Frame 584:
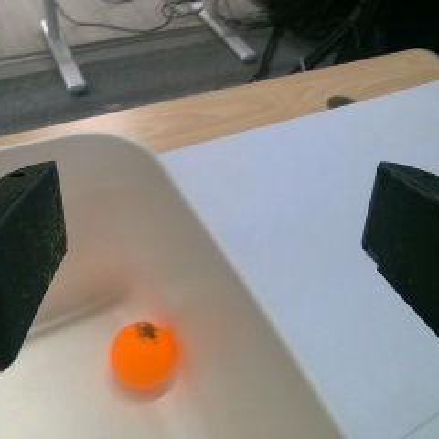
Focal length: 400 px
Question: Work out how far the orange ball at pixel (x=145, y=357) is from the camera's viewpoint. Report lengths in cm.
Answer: ~23.9 cm

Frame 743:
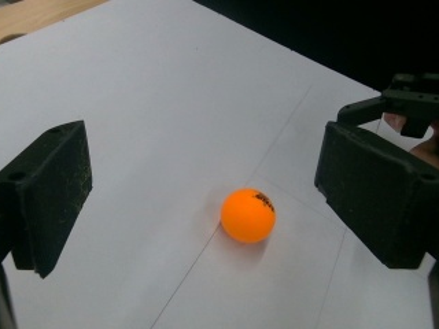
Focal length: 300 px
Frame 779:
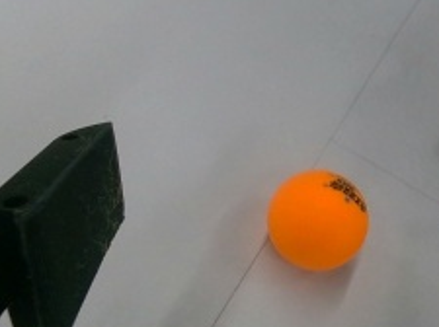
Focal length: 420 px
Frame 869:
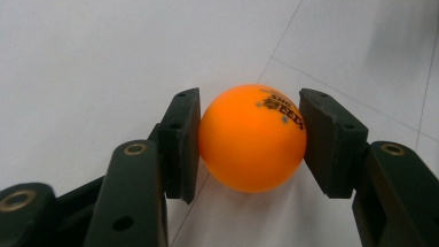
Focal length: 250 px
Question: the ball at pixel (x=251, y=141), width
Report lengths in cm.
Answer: ~3.9 cm

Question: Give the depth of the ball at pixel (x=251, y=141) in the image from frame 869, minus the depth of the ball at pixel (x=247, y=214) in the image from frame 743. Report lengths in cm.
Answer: -12.4 cm

